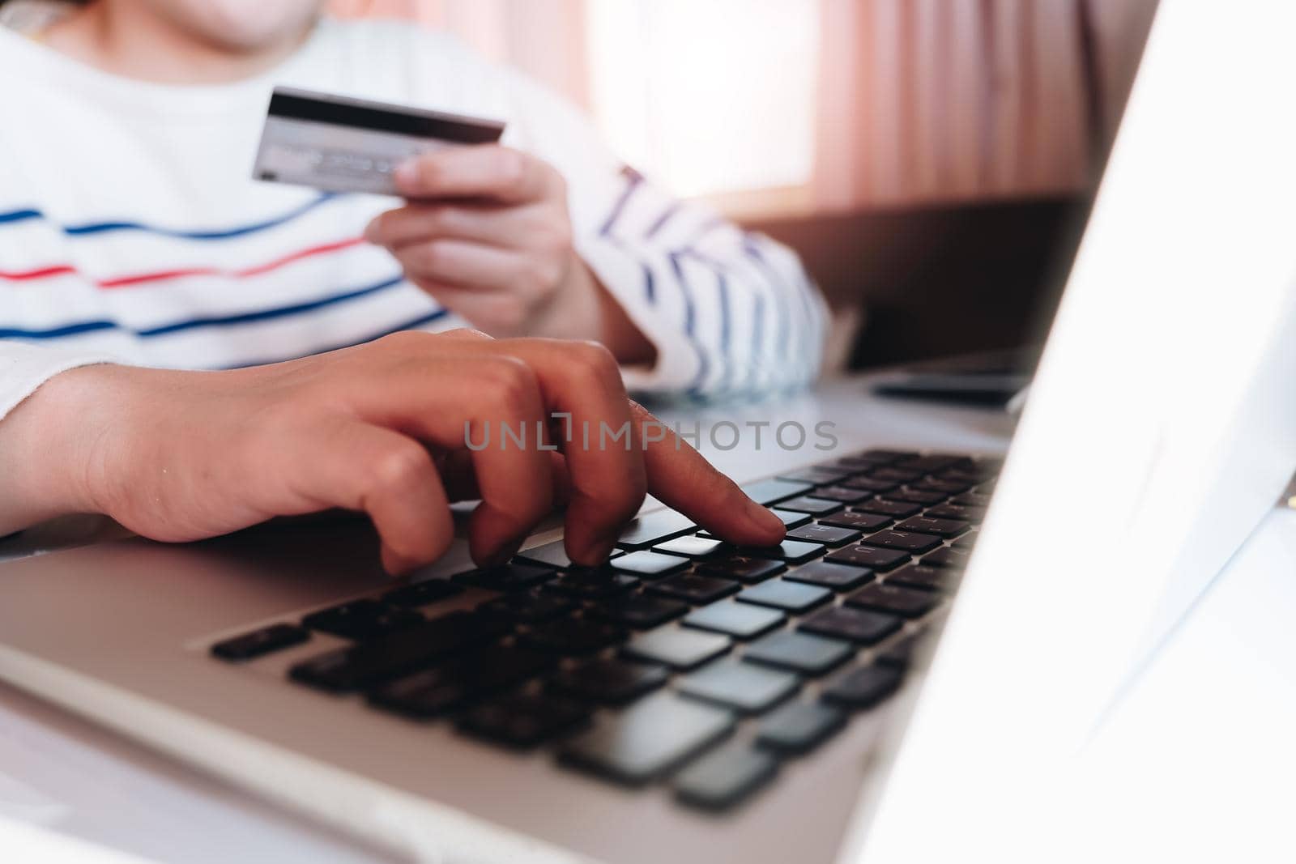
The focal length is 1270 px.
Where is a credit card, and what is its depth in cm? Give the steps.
Position in the image: (354, 138)
Endpoints: (258, 146), (502, 131)
Size in the image = sqrt((502 - 258)^2 + (146 - 131)^2) = 244 px
Physical size ≈ 9.0 cm
Distance from the camera = focal length * physical size / size in the image = 1270 * 9.0 / 244 = 46.8 cm
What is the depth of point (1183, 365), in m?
0.269
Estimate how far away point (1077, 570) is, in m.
0.249
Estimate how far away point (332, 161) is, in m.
0.474
